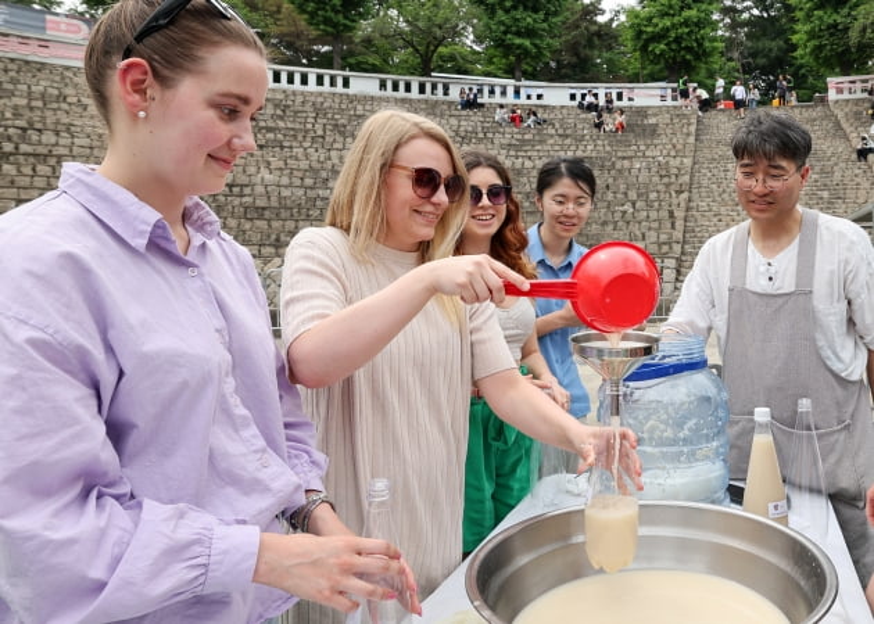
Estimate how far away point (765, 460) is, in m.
1.328
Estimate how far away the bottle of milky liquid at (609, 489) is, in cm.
91.2
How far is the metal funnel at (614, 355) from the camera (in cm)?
99.0
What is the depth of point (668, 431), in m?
1.562
